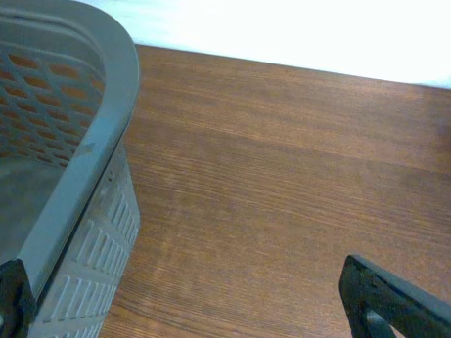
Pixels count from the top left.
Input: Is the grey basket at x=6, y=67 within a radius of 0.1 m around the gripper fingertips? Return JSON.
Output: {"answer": false}
